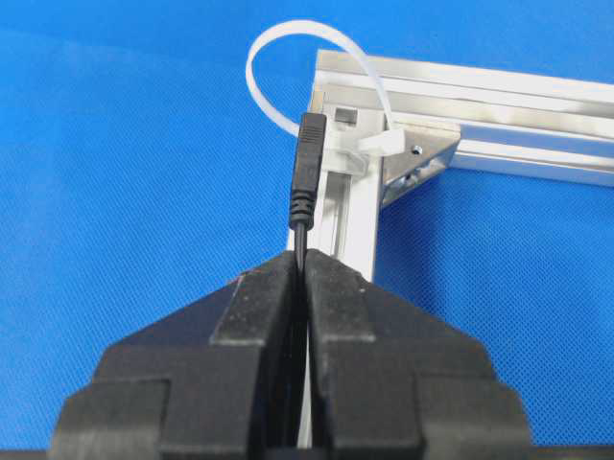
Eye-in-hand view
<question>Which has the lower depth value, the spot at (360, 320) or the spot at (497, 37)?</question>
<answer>The spot at (360, 320)</answer>
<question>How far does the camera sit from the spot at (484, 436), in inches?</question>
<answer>About 3.0 inches</answer>
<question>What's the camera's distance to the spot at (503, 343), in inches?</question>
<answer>About 8.5 inches</answer>
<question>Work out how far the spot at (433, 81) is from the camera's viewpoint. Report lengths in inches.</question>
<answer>About 9.2 inches</answer>
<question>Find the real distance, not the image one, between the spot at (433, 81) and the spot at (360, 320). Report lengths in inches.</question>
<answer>About 6.0 inches</answer>
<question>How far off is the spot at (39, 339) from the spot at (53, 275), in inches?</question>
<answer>About 0.9 inches</answer>
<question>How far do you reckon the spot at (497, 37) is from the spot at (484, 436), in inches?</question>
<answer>About 9.8 inches</answer>
